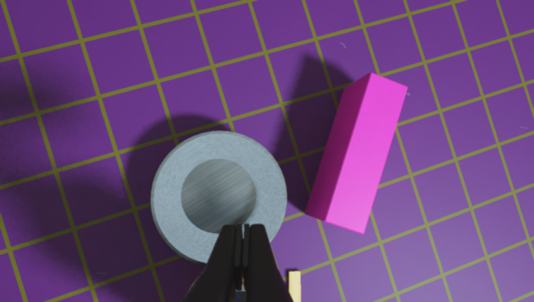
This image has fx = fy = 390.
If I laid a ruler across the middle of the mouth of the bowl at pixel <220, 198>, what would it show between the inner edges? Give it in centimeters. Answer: 9.3
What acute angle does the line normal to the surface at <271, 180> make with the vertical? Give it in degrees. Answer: 60
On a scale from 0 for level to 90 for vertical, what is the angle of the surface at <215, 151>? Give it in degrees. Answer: 56
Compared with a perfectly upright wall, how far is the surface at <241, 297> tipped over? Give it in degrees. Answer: 0
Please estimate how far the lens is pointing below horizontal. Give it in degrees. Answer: 80
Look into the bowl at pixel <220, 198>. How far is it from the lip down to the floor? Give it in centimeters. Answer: 2.9
